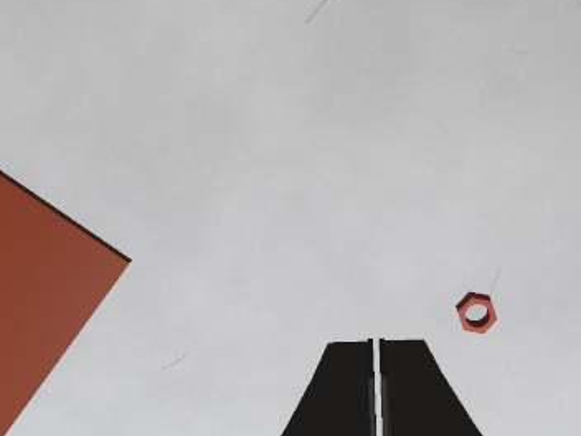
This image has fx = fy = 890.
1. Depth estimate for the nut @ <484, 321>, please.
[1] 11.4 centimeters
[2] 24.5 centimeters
[2]
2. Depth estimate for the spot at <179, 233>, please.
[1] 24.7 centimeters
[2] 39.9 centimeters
[1]
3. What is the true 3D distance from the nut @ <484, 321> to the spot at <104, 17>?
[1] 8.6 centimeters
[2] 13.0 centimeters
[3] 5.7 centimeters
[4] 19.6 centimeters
[2]
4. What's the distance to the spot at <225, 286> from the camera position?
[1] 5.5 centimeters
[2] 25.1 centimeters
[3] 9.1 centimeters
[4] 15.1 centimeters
[2]
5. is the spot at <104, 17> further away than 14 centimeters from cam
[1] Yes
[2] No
[1]
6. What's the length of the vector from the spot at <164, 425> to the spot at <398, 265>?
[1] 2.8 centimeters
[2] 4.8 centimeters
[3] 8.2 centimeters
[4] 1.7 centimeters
[3]
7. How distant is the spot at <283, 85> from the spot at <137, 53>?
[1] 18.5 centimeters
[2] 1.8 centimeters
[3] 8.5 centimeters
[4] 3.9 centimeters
[4]
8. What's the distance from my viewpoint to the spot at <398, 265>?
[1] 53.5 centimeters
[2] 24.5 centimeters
[2]
